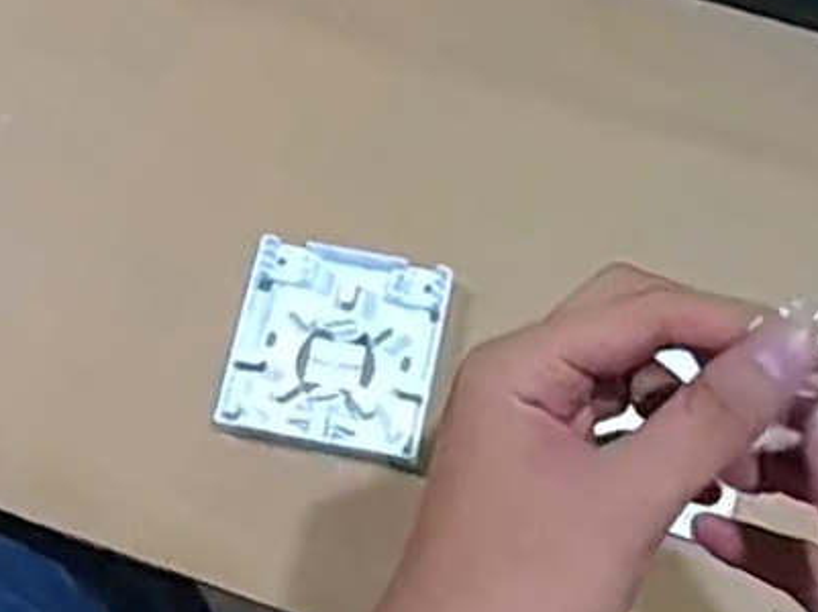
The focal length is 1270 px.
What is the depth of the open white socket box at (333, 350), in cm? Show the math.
Edge pixels: (234, 327), (439, 368)
Physical size: about 9.2 cm
Size in the image = sqrt((439 - 234)^2 + (368 - 327)^2) = 209 px
Distance = focal length * physical size / size in the image = 1270 * 9.2 / 209 = 55.9 cm
